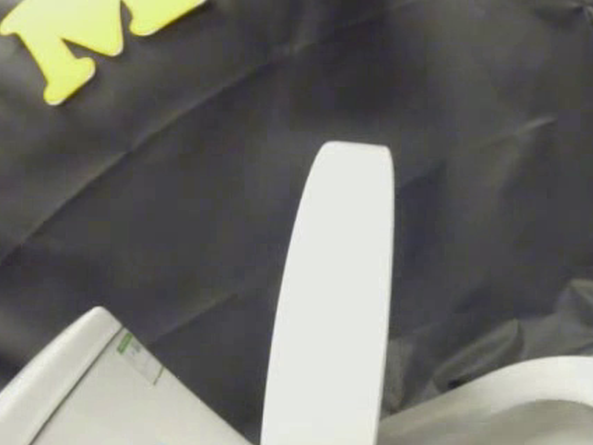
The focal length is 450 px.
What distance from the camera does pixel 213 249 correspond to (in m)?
0.90

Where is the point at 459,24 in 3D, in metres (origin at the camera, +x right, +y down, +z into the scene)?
(0.280, -0.448, 0.739)

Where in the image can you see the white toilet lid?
[329,328]

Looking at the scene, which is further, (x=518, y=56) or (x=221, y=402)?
(x=221, y=402)

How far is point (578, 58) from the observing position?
67.0 cm

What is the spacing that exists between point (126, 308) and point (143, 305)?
4.3cm

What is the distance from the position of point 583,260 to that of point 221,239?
0.75 meters

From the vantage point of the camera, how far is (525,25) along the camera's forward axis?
2.253 feet

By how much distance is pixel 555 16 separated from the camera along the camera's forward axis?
65.5cm

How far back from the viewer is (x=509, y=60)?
73.0 cm

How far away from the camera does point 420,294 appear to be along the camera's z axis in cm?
91.5

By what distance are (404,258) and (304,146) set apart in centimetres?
32.9

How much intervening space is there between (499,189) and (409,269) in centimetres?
26.6

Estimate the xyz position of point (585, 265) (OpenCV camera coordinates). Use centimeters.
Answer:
(59.9, 7.9, 80.3)

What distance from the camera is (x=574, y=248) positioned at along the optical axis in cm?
80.4

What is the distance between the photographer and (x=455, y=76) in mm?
775
